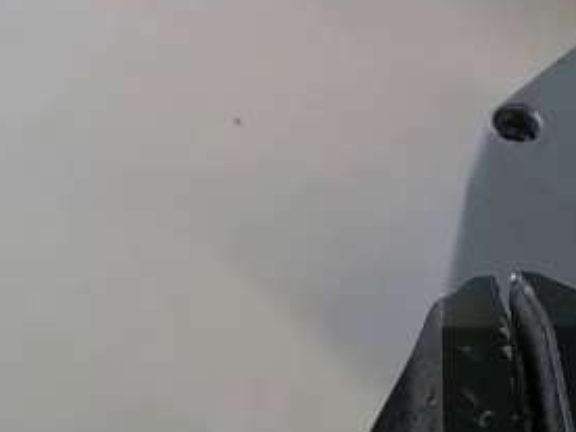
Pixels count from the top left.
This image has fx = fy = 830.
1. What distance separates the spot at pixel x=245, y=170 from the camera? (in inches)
roughly 7.6 in
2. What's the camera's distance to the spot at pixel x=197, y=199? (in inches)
roughly 7.5 in
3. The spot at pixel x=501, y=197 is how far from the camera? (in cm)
roughly 13.1 cm
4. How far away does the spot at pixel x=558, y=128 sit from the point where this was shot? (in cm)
roughly 12.5 cm
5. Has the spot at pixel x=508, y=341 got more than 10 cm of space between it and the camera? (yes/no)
no
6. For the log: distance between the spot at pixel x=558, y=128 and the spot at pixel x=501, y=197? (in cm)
roughly 1.4 cm
